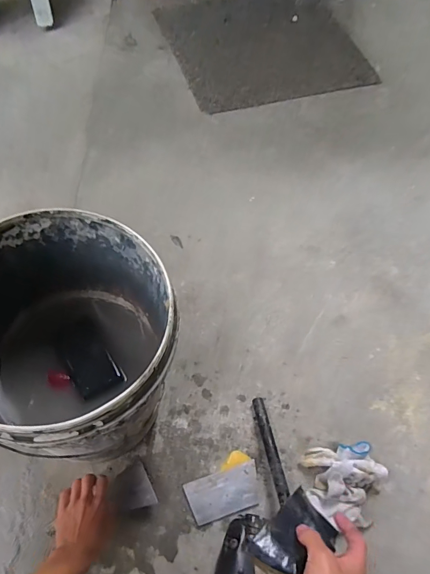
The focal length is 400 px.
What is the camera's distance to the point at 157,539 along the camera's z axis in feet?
2.08

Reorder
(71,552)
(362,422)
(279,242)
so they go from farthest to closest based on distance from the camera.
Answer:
(279,242), (362,422), (71,552)

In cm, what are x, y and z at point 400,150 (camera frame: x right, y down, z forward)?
(47.6, -33.9, 123.7)

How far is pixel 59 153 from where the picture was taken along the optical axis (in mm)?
1065

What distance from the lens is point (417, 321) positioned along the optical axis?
3.103 ft

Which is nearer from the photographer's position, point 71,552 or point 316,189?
point 71,552

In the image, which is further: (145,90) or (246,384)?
(145,90)

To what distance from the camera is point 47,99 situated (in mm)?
1167

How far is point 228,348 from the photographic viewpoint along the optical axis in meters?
0.85

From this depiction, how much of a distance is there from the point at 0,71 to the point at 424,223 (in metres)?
1.22

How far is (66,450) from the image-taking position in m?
0.52

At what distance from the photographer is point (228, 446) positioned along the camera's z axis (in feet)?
2.44

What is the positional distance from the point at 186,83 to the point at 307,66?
363 mm

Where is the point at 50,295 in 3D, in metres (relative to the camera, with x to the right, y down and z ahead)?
(-0.285, 0.018, 0.667)

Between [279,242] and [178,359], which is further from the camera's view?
[279,242]

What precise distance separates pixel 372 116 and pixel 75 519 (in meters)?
1.26

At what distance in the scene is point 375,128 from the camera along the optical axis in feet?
4.15

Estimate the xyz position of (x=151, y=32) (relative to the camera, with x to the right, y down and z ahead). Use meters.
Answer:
(-0.206, -0.737, 1.340)

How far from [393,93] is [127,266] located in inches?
42.65

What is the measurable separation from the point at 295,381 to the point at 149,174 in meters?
0.63

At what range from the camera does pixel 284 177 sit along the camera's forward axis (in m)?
1.12

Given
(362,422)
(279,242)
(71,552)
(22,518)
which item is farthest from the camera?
(279,242)

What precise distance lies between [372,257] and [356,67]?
2.181ft
